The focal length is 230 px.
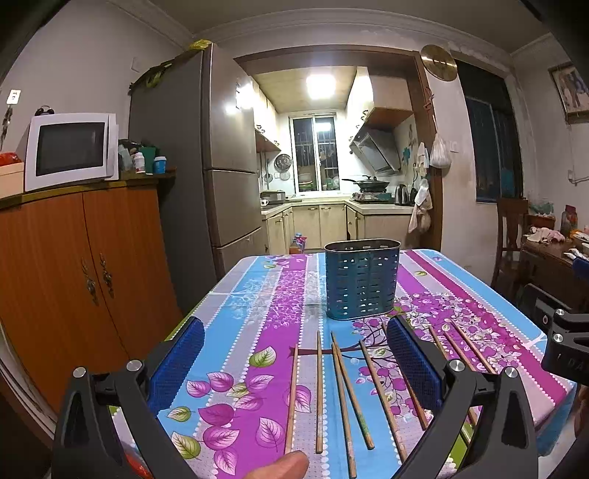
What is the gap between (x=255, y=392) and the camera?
0.267 meters

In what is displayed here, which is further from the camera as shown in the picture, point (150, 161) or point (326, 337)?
point (150, 161)

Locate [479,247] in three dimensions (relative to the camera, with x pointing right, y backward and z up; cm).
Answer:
(155.3, -142.6, 3.3)

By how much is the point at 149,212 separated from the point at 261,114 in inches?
84.93

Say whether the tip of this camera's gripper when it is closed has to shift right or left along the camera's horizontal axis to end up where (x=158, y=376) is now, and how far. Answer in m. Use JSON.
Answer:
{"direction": "left", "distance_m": 0.050}

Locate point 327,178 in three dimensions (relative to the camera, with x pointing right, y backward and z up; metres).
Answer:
(0.566, -3.688, 1.221)

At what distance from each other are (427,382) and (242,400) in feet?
0.882

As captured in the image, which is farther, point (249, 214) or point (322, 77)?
point (322, 77)

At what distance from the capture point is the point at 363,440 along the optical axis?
0.584 feet

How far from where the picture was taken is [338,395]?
0.825ft

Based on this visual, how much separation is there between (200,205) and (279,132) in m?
3.028

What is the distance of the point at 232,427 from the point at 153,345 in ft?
2.669

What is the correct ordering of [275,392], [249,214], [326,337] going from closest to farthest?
[275,392] < [326,337] < [249,214]

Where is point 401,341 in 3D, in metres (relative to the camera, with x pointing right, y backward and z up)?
(0.052, -0.096, -0.044)

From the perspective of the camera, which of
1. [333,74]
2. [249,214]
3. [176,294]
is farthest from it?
[333,74]

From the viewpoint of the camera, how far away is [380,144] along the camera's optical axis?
6.991ft

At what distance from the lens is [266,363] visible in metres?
0.327

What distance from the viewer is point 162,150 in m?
0.916

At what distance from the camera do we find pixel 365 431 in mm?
186

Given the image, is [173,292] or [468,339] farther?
[173,292]

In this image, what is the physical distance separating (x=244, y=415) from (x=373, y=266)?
1.058 feet

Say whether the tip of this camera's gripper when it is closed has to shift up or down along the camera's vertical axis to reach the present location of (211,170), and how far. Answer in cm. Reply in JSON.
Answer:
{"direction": "up", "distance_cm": 38.5}

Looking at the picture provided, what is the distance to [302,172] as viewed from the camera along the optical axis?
370.0 cm

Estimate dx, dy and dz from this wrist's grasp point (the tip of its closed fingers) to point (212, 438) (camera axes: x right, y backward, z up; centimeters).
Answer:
(-9.6, -5.6, -18.8)

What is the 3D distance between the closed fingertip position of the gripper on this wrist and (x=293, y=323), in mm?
321

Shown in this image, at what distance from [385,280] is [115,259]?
0.848 meters

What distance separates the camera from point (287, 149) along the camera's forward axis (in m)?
3.491
